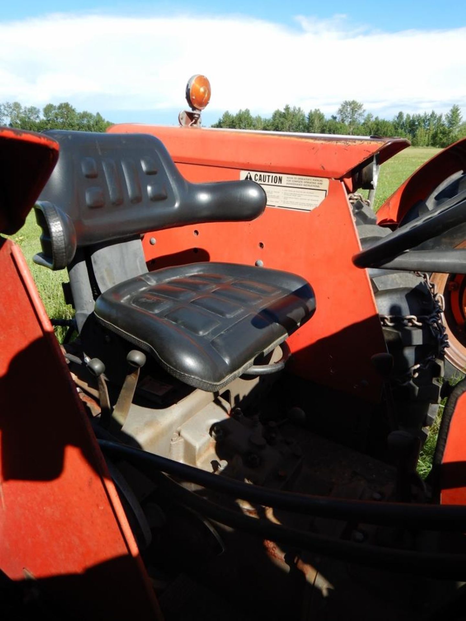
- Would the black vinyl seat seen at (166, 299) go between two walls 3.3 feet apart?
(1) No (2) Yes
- 2
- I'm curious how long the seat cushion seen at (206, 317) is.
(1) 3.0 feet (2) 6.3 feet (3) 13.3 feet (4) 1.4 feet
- 4
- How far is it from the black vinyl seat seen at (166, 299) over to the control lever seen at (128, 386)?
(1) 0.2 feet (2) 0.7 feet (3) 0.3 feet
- 2
